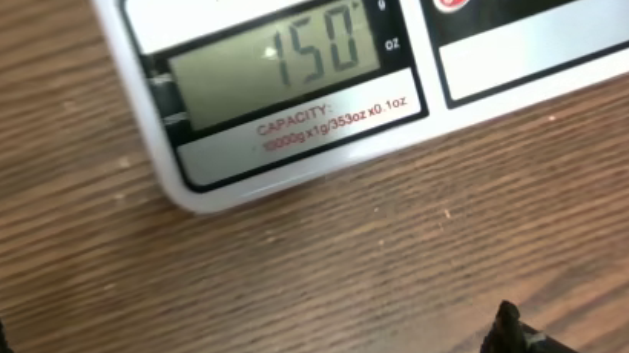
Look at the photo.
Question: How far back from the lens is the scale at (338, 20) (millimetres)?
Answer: ~128 millimetres.

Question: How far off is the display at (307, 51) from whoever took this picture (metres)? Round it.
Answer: ~0.13 metres.

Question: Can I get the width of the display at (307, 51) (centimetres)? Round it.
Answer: ~2 centimetres.

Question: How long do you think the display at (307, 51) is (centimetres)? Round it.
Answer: ~5 centimetres.

